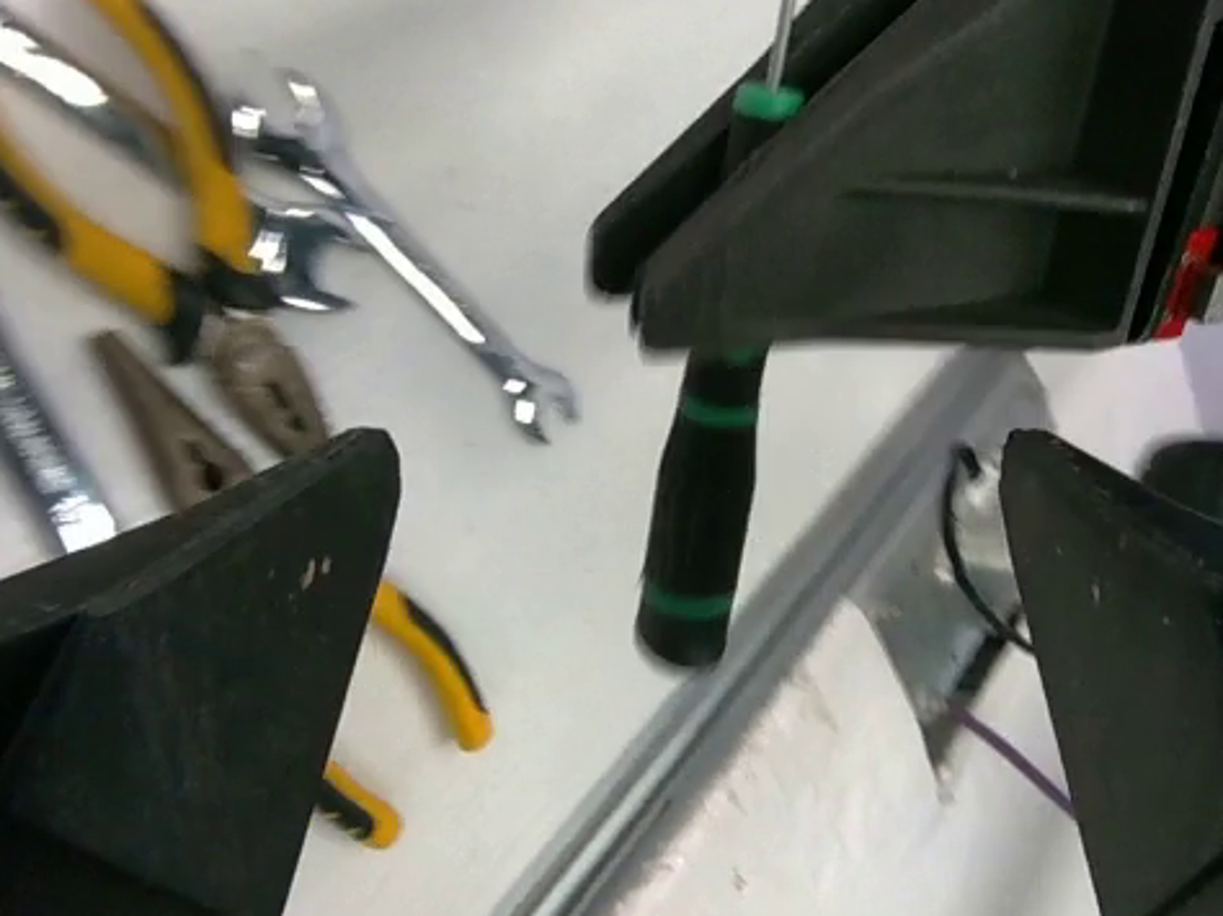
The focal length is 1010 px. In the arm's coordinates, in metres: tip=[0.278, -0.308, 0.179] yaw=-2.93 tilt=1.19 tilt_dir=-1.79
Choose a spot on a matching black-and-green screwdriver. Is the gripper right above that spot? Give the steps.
Matching black-and-green screwdriver: at (708, 468)
Where the gripper would land: (231, 455)
Error right in the image ≈ 0.011 m
Error up in the image ≈ -0.003 m
Image right, in the arm's axes = (cos(yaw), sin(yaw)) = (cos(-2.93), sin(-2.93)) = (-0.978, -0.210)
Image up, in the arm's axes = (-sin(yaw), cos(yaw)) = (0.210, -0.978)
Move = error right · image right + error up · image up = 0.011 · (-0.978, -0.210) + (-0.003) · (0.210, -0.978) = (-0.011, 0.001) m
New position = tip + move = (0.278, -0.308) + (-0.011, 0.001) = (0.267, -0.307) m
Length of the move = √((-0.011)² + 0.001²) = 0.011 m
Lined up (within 0.02 m)? 0.011 < 0.02, so yes
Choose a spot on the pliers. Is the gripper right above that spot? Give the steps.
Pliers: at (197, 465)
Where the gripper would land: (231, 455)
Error right in the image ≈ -0.012 m
Error up in the image ≈ -0.003 m
Image right, in the arm's axes = (cos(yaw), sin(yaw)) = (cos(-2.93), sin(-2.93)) = (-0.978, -0.210)
Image up, in the arm's axes = (-sin(yaw), cos(yaw)) = (0.210, -0.978)
Move = error right · image right + error up · image up = -0.012 · (-0.978, -0.210) + (-0.003) · (0.210, -0.978) = (0.011, 0.005) m
New position = tip + move = (0.278, -0.308) + (0.011, 0.005) = (0.289, -0.303) m
Length of the move = √(0.011² + 0.005²) = 0.012 m
Lined up (within 0.02 m)? 0.012 < 0.02, so yes
